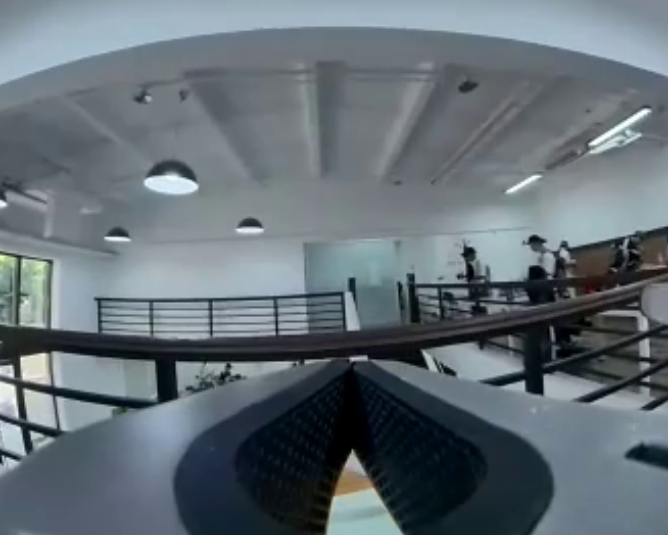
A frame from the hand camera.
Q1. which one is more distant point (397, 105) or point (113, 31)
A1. Point (397, 105).

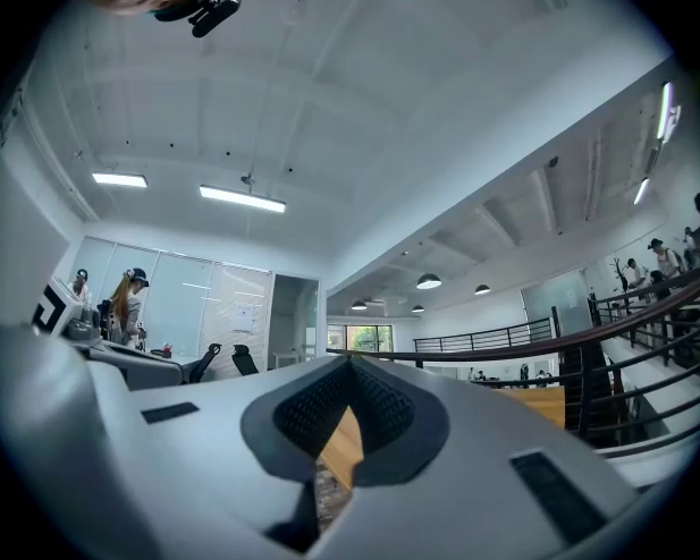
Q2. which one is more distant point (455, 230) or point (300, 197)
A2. Point (455, 230).

